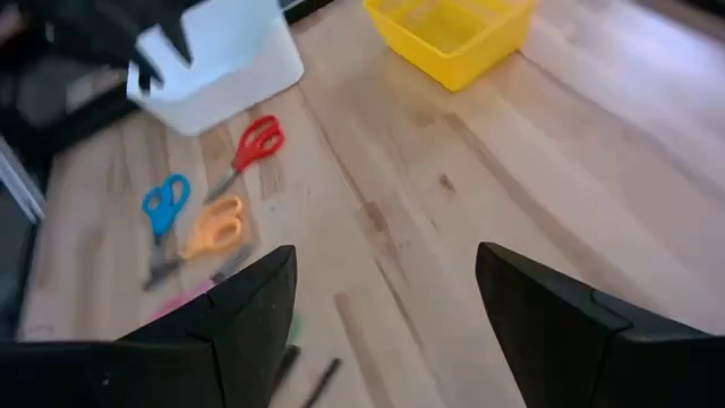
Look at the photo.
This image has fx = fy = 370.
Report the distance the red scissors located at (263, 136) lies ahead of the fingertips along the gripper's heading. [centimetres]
31.9 cm
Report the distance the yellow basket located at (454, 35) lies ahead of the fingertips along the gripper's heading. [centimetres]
35.7 cm
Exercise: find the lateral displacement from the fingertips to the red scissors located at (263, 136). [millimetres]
121 mm left
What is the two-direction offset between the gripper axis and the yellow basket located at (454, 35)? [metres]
0.094 m right, 0.084 m up
